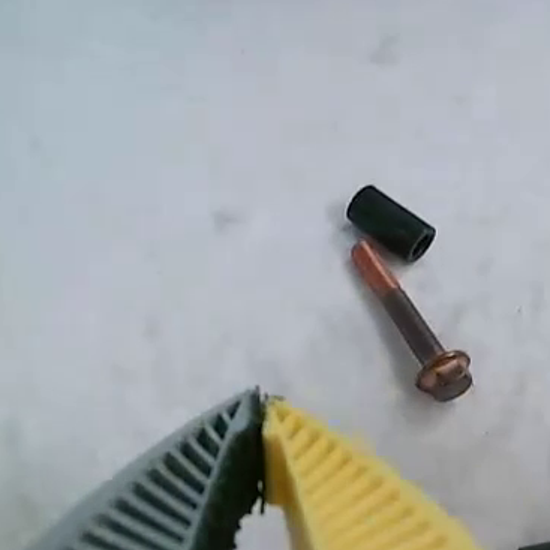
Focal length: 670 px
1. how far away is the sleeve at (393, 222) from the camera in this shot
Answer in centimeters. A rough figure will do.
29
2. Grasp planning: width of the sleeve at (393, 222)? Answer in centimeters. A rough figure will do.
2
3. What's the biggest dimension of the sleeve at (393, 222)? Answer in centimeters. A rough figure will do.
4
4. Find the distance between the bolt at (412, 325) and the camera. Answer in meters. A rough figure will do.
0.26
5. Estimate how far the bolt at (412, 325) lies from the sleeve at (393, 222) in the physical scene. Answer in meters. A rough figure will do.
0.05
